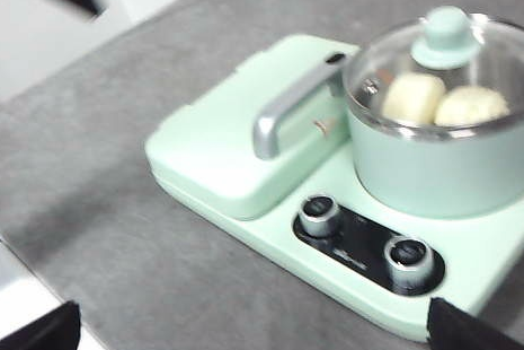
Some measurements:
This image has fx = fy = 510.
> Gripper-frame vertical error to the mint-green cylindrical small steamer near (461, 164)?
Down 41 mm
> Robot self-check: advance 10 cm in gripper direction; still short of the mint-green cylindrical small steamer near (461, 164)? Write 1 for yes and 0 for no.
1
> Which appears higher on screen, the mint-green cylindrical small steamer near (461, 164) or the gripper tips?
The mint-green cylindrical small steamer near (461, 164)
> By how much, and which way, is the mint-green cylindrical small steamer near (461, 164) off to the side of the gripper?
Right 149 mm
